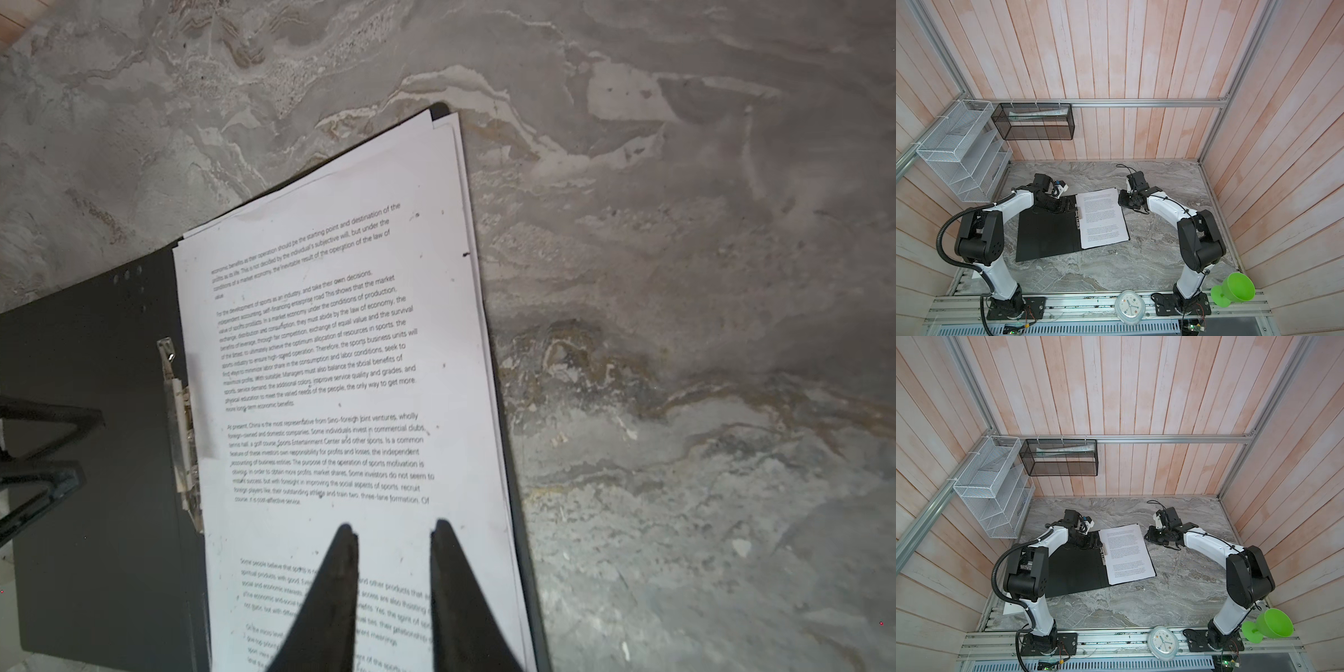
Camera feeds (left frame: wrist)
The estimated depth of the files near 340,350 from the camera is 20.3 cm.
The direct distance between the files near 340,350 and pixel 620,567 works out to 15.5 cm.
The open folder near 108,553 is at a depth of 28.3 cm.
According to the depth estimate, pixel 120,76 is 27.9 cm from the camera.
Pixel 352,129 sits 20.2 cm from the camera.
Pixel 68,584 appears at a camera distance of 29.6 cm.
